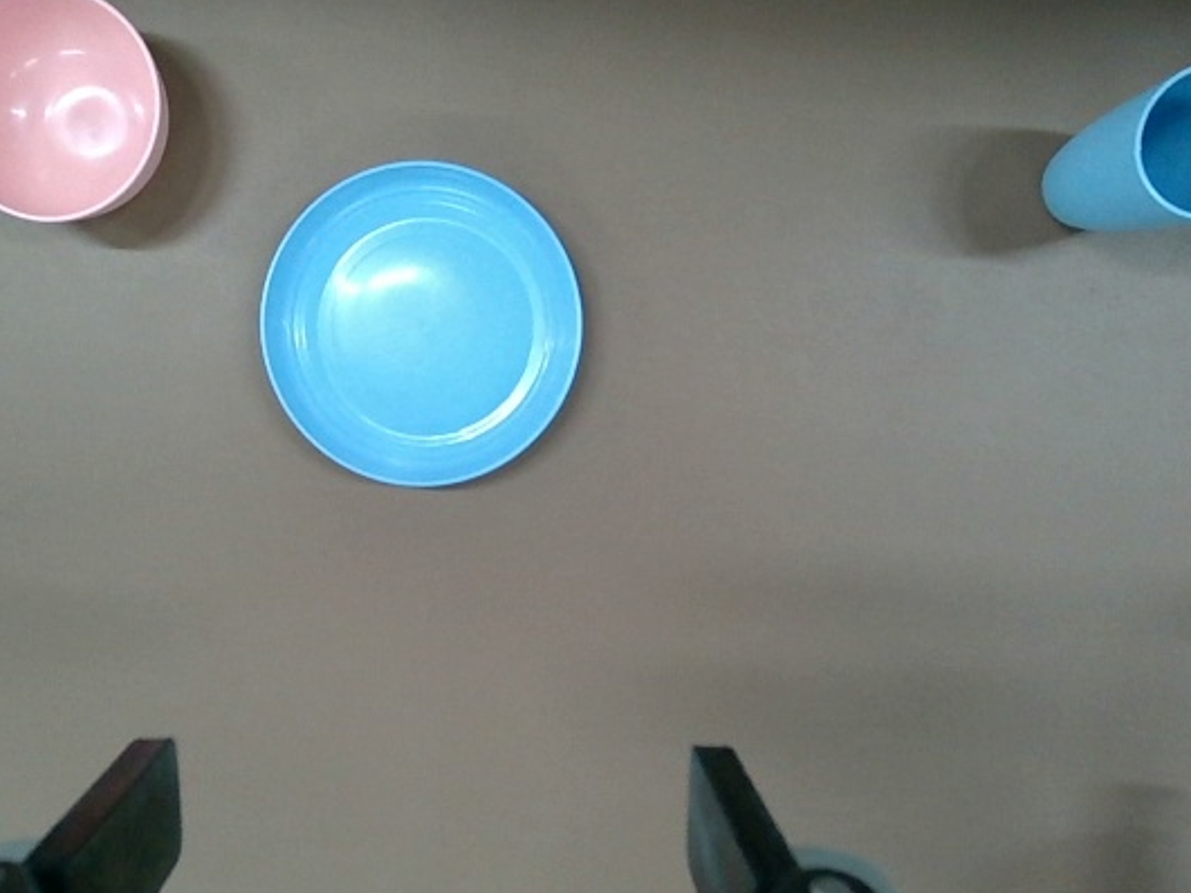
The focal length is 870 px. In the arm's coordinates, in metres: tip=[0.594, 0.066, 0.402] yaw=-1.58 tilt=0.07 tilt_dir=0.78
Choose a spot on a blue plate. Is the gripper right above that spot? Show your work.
Blue plate: pixel (420, 317)
Spot straight below the gripper: (508, 500)
Gap right in the image ≈ -0.053 m
Gap up in the image ≈ 0.119 m
Image right, in the arm's axes = (cos(yaw), sin(yaw)) = (cos(-1.58), sin(-1.58)) = (-0.009, -1.000)
Image up, in the arm's axes = (-sin(yaw), cos(yaw)) = (1.000, -0.009)
Move = gap right * image right + gap up * image up = -0.053 * (-0.009, -1.000) + 0.119 * (1.000, -0.009) = (0.119, 0.052) m
New position = tip + move = (0.594, 0.066) + (0.119, 0.052) = (0.713, 0.118) m
Length of the move = sqrt(0.119^2 + 0.052^2) = 0.130 m
Lined up (within 0.02 m)? 0.130 >= 0.02, so no
